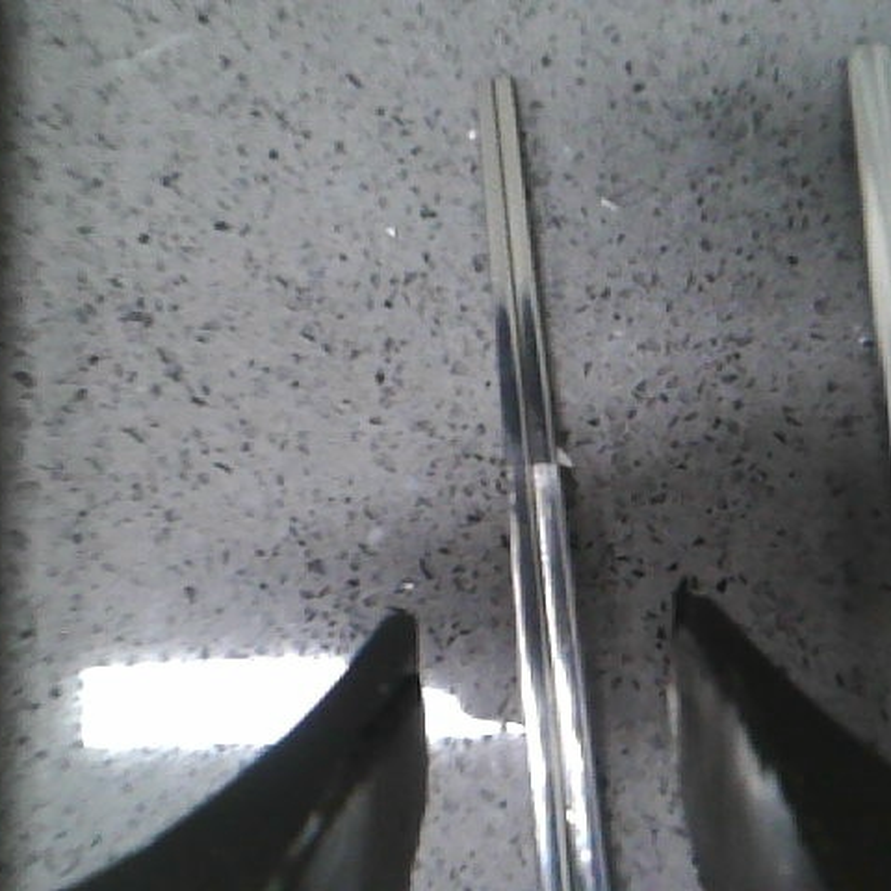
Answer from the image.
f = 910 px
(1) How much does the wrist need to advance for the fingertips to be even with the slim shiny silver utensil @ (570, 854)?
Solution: 3.3 cm
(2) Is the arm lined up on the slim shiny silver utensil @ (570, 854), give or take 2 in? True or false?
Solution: false
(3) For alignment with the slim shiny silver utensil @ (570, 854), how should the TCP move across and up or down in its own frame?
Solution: 0.4 cm to the right and 6.3 cm down
